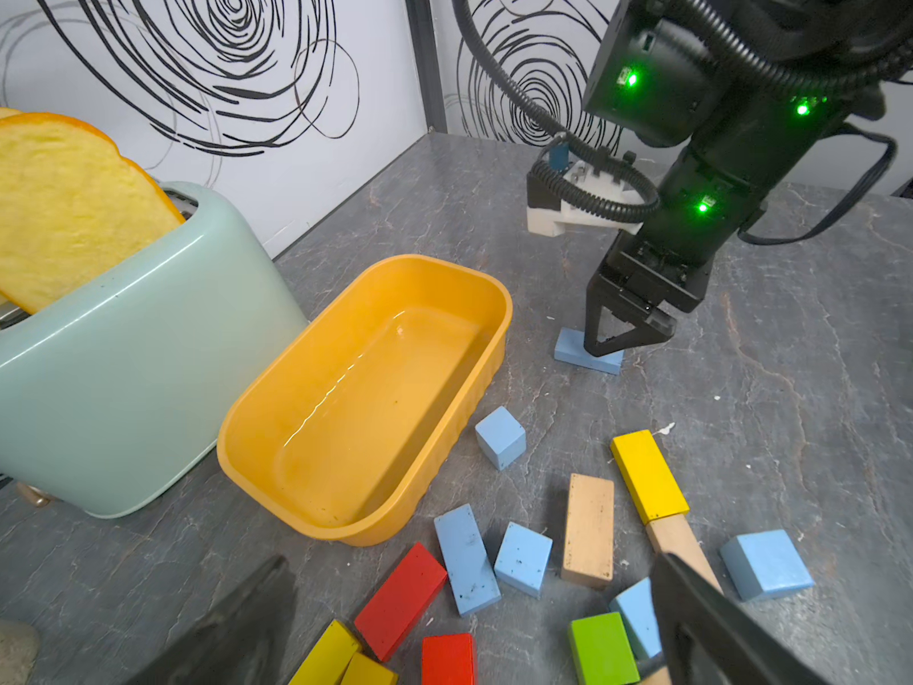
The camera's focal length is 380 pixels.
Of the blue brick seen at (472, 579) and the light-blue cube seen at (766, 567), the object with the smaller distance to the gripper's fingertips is the blue brick.
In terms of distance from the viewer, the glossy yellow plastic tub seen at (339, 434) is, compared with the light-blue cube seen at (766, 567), farther.
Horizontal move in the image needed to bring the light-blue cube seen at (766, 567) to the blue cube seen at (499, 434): left.
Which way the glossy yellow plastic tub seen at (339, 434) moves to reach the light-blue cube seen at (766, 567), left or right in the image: right.
